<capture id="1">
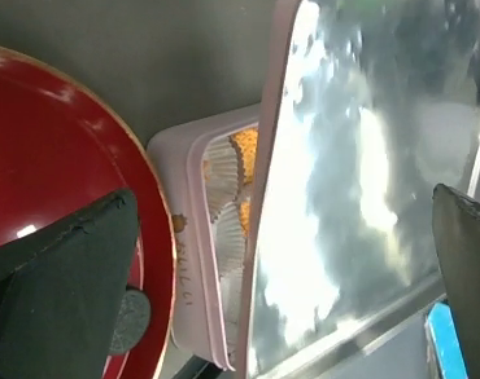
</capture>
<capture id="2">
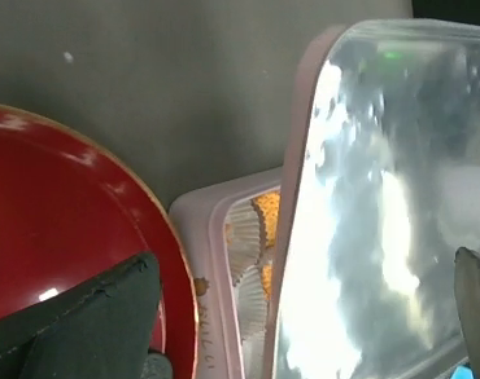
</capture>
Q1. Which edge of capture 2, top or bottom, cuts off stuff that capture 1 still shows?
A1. Bottom

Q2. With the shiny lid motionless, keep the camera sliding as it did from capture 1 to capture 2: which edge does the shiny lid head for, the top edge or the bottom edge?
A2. The bottom edge

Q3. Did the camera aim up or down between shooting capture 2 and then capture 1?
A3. Down

